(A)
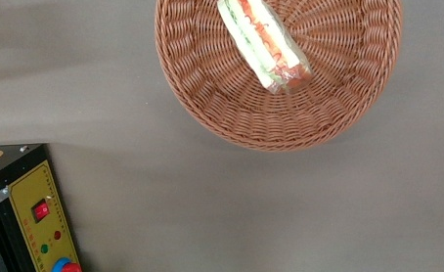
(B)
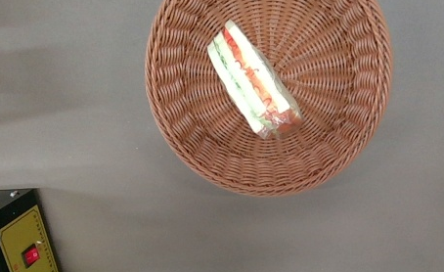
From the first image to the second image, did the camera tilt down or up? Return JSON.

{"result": "up"}

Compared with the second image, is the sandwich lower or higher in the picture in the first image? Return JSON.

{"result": "higher"}

